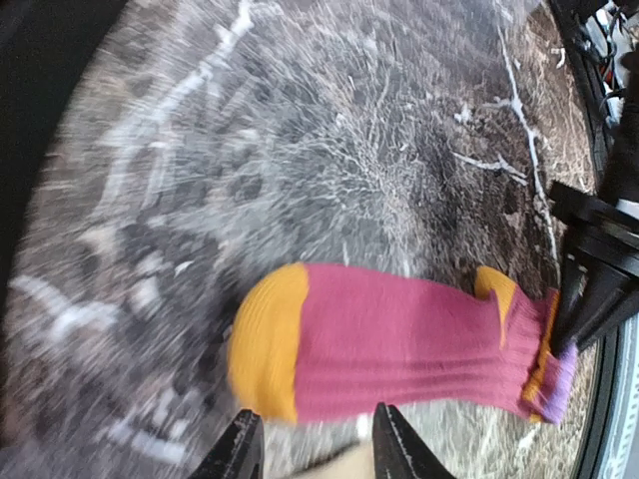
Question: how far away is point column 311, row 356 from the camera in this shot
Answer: That's 14.8 cm.

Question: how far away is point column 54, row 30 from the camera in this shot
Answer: That's 10.4 cm.

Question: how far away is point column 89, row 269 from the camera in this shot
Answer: That's 13.7 cm.

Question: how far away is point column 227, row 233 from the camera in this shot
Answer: That's 15.7 cm.

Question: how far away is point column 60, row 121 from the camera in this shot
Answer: That's 14.0 cm.

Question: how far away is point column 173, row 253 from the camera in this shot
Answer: That's 14.9 cm.

